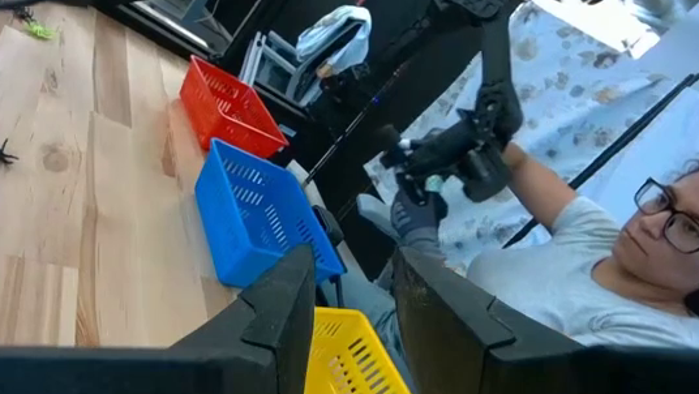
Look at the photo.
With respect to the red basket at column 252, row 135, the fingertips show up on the right side of the frame.
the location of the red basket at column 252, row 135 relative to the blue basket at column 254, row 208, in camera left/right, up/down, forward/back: 1.1 centimeters to the left, 9.1 centimeters up and 4.7 centimeters forward
